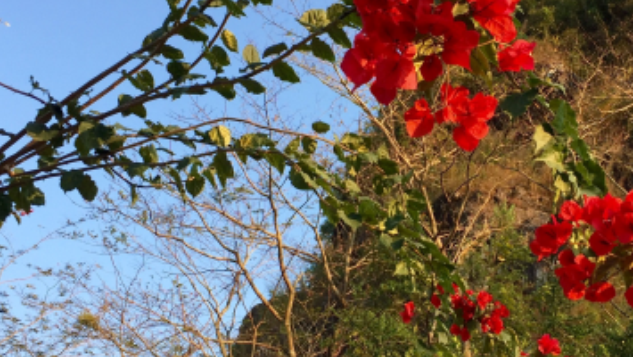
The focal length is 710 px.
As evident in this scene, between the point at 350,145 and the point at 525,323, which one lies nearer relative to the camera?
the point at 350,145

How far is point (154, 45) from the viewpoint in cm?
124

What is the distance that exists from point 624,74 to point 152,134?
508 cm

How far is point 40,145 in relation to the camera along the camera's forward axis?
1269 millimetres

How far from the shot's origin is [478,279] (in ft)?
19.8

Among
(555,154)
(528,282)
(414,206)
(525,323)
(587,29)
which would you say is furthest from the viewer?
(587,29)

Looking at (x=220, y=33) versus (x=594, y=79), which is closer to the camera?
(x=220, y=33)

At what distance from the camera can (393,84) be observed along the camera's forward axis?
2.46 feet

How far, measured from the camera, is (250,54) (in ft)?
4.09

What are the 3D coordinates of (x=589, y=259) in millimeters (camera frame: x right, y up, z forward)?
(403, -121, 1004)

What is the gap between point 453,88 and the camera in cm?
92

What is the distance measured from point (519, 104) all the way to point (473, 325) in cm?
91

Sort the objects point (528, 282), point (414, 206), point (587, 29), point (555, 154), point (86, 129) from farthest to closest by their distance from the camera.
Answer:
point (587, 29) > point (528, 282) > point (414, 206) > point (86, 129) > point (555, 154)

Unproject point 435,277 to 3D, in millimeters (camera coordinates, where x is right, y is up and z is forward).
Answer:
(249, -205, 1453)

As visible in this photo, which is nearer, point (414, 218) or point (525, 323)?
point (414, 218)

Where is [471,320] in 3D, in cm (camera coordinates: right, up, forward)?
(35, -32, 158)

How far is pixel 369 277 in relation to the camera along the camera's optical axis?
7042 mm

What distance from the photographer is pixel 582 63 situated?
25.1ft

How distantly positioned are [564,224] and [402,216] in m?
0.36

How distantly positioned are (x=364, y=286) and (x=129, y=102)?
5.80 meters

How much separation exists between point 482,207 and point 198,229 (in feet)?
8.16

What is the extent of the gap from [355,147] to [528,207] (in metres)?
7.18

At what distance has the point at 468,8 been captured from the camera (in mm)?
720
